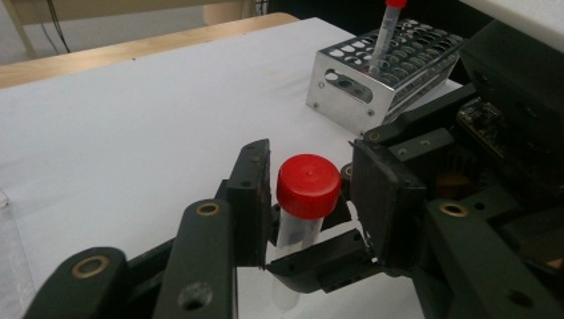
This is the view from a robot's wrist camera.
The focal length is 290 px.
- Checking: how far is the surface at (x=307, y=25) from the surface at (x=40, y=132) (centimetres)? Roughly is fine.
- 48 centimetres
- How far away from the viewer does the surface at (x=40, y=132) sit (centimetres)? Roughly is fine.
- 29 centimetres
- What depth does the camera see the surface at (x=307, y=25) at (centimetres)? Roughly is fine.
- 58 centimetres
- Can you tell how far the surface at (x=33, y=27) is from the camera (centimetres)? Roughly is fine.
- 121 centimetres
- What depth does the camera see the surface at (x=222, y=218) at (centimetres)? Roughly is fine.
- 7 centimetres
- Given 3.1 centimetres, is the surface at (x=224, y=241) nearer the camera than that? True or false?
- False
